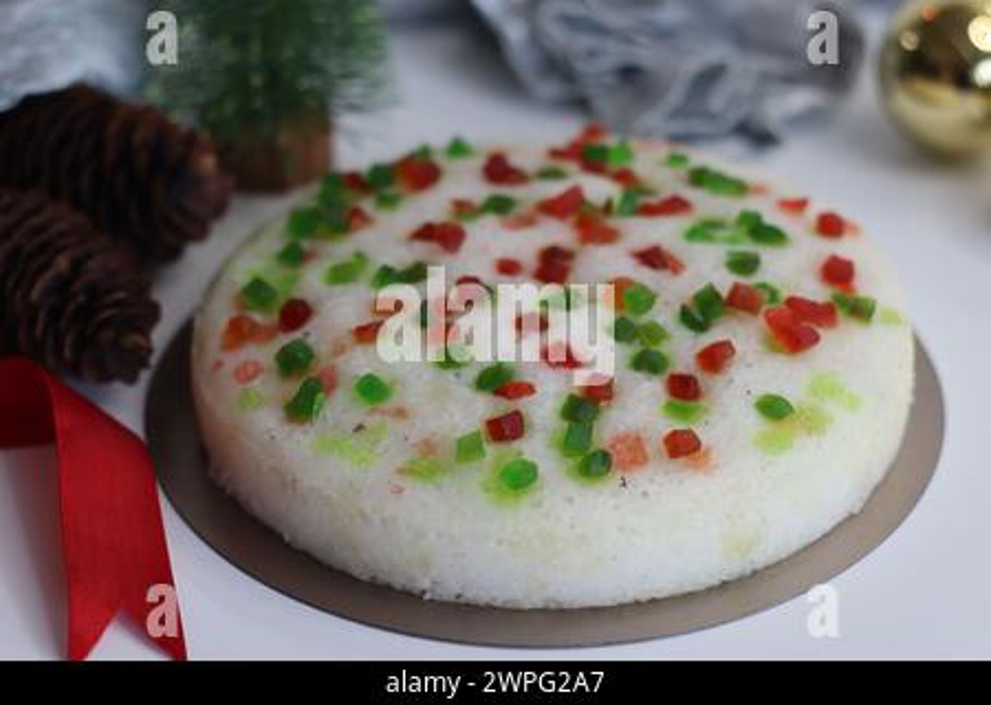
**Report the depth value at the round cake board.**
Around 21.9 inches.

**If I'm looking through this camera, how far away is the white rice cake?**
Around 21.7 inches.

**Point [214, 417] or point [782, 51], which one's closer?**
Point [214, 417].

**The round cake board at [516, 624] and point [214, 417]: distance?**
Around 3.9 inches.

**I'm wondering how far point [320, 298] is from the white rice cake at [556, 499].**
Around 4.0 inches.

**Report the depth value at point [20, 340].**
Around 24.3 inches.

**Please estimate how far point [782, 51] lies from point [20, 340].**
Around 11.7 inches.

**the camera and point [320, 298] less than 19 inches apart? Yes or no?**
No.

